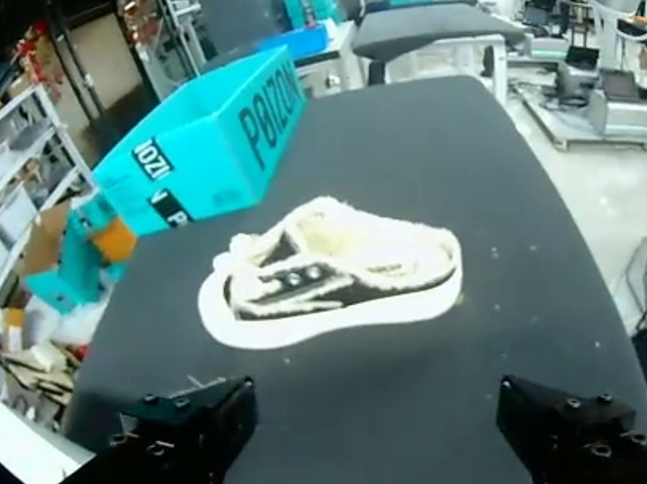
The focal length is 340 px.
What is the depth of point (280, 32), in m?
1.38
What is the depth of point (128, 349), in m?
0.35
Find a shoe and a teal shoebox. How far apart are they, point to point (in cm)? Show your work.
Shoe: at (336, 267), depth ≈ 24.5 cm
Teal shoebox: at (200, 158), depth ≈ 40.4 cm
Difference across the image ≈ 25.7 cm
Depth difference = 40.4 − 24.5 = 15.9 cm
Total distance = √(difference across the image² + depth difference²) = √(25.7² + 15.9²) = 30.2 cm
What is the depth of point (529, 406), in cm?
8.4
